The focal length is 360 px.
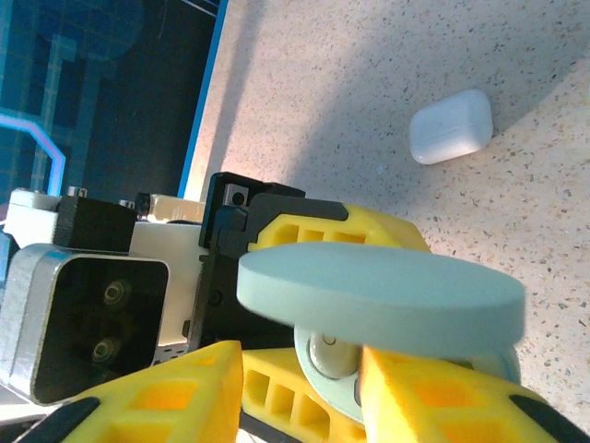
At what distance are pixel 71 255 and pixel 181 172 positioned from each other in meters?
0.683

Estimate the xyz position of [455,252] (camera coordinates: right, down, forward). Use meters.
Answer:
(0.114, 0.019, 0.258)

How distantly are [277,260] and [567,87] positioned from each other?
0.772 feet

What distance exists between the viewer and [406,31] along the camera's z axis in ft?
1.040

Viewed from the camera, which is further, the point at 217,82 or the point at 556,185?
the point at 217,82

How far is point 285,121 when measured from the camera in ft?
1.480

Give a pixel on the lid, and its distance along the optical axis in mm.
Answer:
(378, 291), 58 mm

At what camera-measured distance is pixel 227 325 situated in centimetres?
14.6

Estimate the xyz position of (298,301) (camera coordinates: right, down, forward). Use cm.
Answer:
(0.0, 1.3, 6.3)

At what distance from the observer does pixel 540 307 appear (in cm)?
21.2

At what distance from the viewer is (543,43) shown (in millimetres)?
228

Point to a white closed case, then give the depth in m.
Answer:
(451,125), 0.249 m

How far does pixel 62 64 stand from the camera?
1.920 ft

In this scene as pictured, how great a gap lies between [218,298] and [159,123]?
0.640 metres

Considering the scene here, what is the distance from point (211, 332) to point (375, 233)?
7.9 centimetres

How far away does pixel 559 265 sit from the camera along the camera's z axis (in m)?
0.208

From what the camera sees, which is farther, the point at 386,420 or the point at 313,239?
the point at 313,239

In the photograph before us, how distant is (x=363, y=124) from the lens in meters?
0.344

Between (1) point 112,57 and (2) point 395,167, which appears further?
(1) point 112,57

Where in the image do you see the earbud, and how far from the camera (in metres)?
[331,353], 0.099 metres
